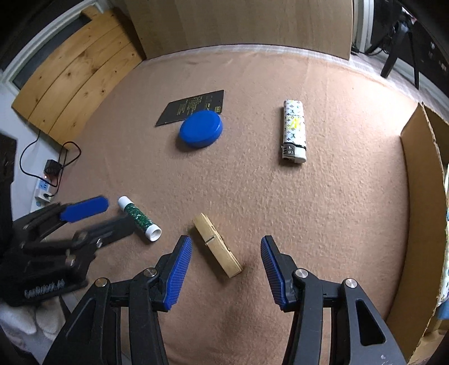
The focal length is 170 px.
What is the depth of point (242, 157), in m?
0.17
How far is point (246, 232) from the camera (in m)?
0.15
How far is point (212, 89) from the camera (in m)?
0.23
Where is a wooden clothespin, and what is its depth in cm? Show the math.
Pixel: (225, 257)
Opposite edges: (196, 216), (237, 274)
Apparent span = √((237 - 196)² + (274 - 216)²) = 71 px
True span ≈ 6.1 cm
Distance from the camera = focal length · true span / apparent span = 170 · 6.1 / 71 = 14.6 cm
